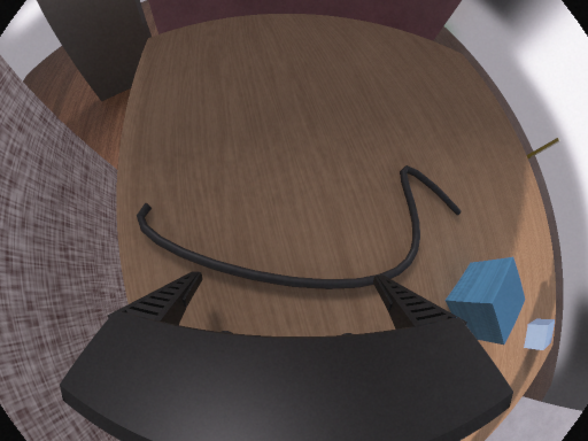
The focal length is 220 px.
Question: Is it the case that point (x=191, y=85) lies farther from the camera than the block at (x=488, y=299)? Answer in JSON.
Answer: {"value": true}

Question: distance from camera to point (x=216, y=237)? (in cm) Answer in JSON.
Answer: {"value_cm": 13.1}

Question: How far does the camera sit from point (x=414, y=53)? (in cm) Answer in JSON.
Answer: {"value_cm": 22.6}

